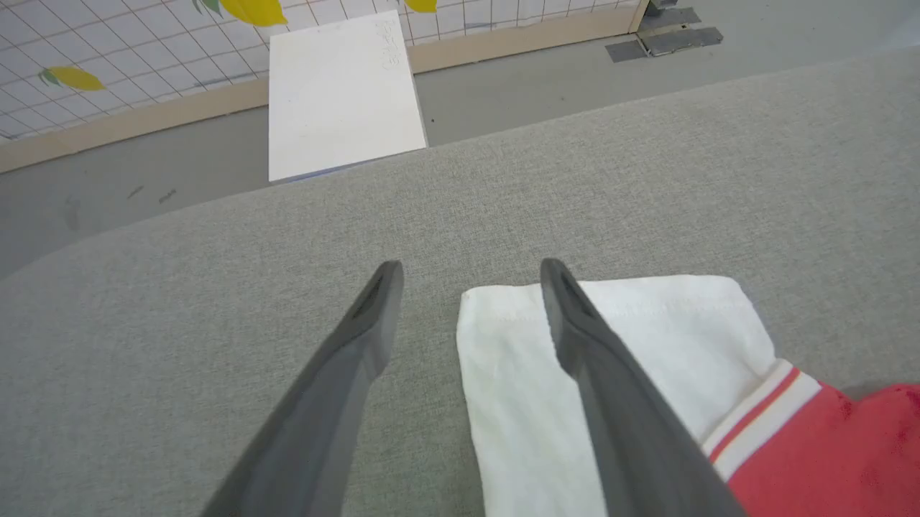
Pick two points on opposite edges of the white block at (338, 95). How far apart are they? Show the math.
Real span ≈ 22.1 cm
Edges: (270, 110), (412, 79)
Apparent span = √((412 − 270)² + (110 − 79)²) = 145 px
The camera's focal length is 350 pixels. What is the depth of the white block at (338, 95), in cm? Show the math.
Distance from the camera = focal length × real span / apparent span = 350 × 22.1 / 145 = 53.3 cm
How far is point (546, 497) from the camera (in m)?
0.139
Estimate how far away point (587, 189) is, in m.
0.197
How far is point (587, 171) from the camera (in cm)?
20.2
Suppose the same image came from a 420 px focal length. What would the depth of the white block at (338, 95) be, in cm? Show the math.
Distance from the camera = focal length × real span / apparent span = 420 × 22.1 / 145 = 64.0 cm
